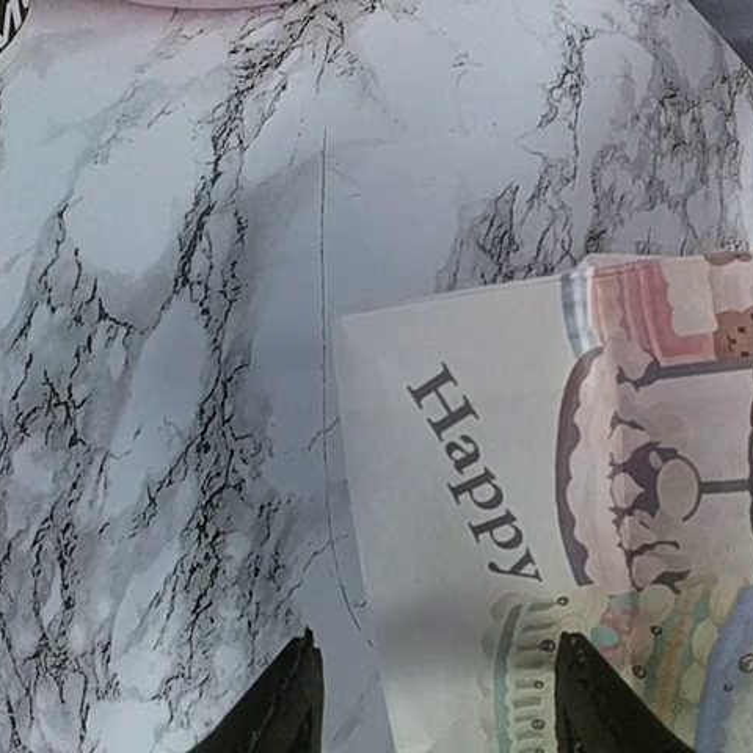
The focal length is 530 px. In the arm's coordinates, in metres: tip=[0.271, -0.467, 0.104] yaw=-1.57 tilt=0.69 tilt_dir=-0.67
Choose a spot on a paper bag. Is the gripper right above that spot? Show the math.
Paper bag: pixel (659, 458)
Spot straight below the gripper: (319, 563)
Gap right in the picture ≈ 0.029 m
Gap up in the picture ≈ 0.039 m
Picture right, in the arm's axes = (cos(yaw), sin(yaw)) = (cos(-1.57), sin(-1.57)) = (0.001, -1.000)
Picture up, in the arm's axes = (-sin(yaw), cos(yaw)) = (1.000, 0.001)
Move = gap right · picture right + gap up · picture up = 0.029 · (0.001, -1.000) + 0.039 · (1.000, 0.001) = (0.039, -0.029) m
New position = tip + move = (0.271, -0.467) + (0.039, -0.029) = (0.310, -0.496) m
Distance to move = √(0.039² + (-0.029)²) = 0.049 m
Lined up (within 0.02 m)? 0.049 ≥ 0.02, so no
